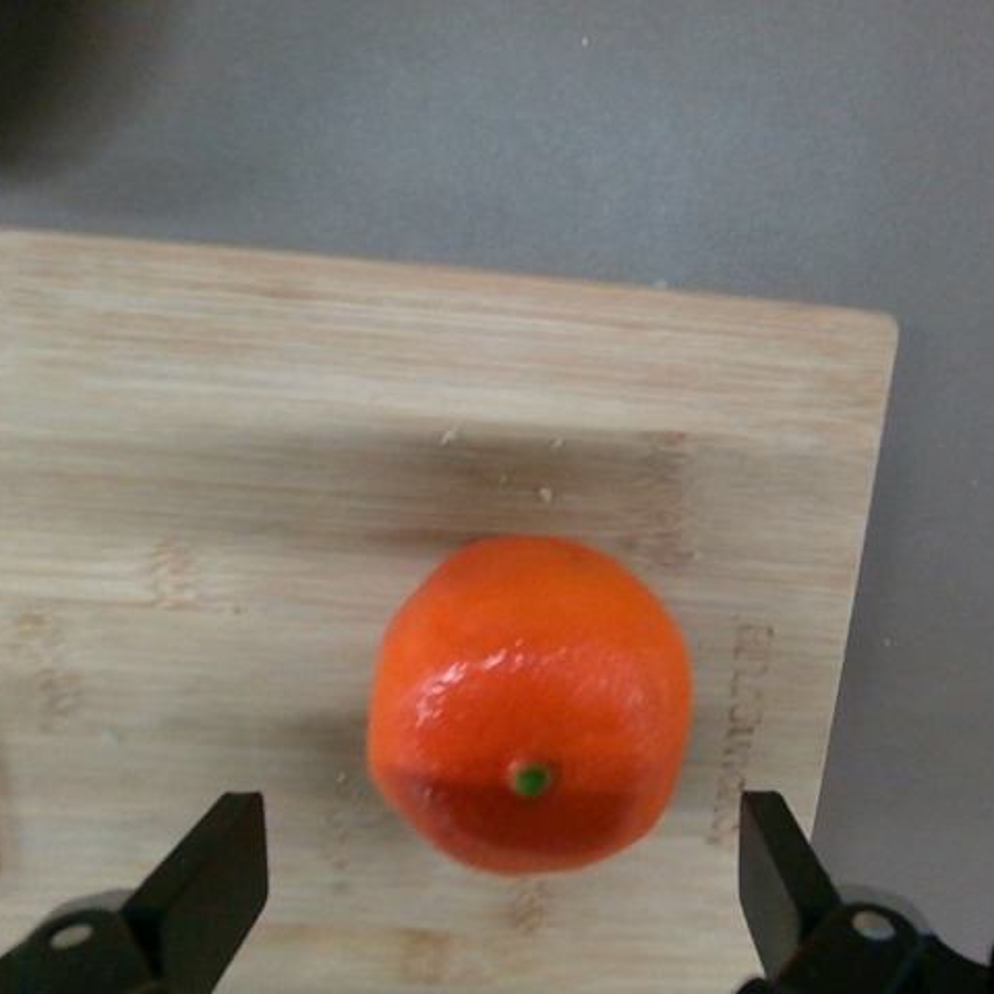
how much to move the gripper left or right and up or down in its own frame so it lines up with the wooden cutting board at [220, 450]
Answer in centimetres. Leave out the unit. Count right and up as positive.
[-7.3, 7.3]
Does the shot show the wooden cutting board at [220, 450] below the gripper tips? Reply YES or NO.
NO
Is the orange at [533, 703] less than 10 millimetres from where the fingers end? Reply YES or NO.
NO
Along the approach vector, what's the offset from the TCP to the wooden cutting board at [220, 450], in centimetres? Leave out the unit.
4.1
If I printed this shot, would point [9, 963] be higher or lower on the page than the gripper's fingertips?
lower
